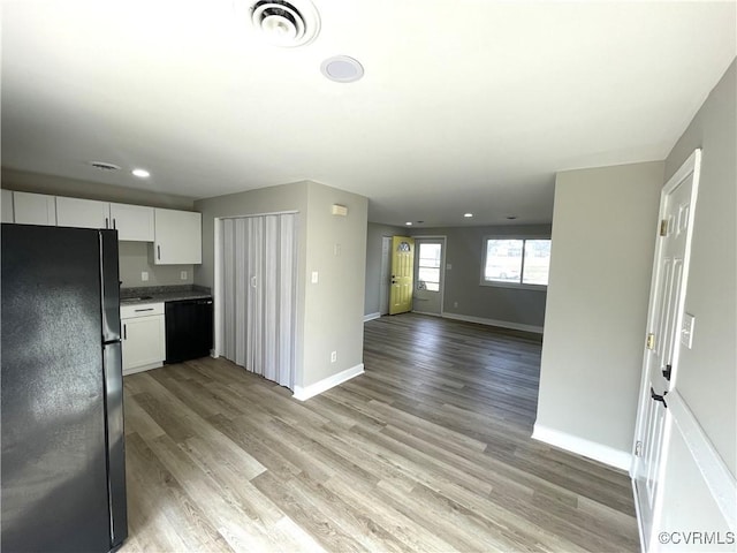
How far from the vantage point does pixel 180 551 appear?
1.57 meters

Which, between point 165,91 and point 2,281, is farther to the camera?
point 165,91

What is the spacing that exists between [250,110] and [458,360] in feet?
13.7

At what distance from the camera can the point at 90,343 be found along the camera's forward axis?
4.58 ft

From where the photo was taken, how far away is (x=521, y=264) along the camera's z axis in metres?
6.74

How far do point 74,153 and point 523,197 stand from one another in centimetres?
437

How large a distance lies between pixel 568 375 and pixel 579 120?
1.93 metres

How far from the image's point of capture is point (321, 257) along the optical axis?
329cm

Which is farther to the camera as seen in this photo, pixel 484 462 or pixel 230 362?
pixel 230 362

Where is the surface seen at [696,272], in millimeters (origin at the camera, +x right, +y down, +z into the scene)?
(1441, -18, 1343)

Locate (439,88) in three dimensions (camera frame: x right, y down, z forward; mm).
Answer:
(312, -828, 1344)

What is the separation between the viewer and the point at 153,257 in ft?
13.6

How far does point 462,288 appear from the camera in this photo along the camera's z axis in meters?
7.47

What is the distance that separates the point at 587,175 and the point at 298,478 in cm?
308

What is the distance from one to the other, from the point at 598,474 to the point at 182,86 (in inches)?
140

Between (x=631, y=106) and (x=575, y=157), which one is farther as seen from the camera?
(x=575, y=157)

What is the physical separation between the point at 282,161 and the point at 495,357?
414 cm

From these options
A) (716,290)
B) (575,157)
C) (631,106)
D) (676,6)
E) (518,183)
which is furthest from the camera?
(518,183)

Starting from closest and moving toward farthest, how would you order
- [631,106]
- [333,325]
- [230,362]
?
[631,106], [333,325], [230,362]

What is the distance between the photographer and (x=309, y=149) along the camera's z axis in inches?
85.9

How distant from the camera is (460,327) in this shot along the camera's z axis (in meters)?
6.64

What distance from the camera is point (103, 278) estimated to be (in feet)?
4.64

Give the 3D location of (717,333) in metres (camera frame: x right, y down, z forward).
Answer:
(1.21, 0.20, 1.06)
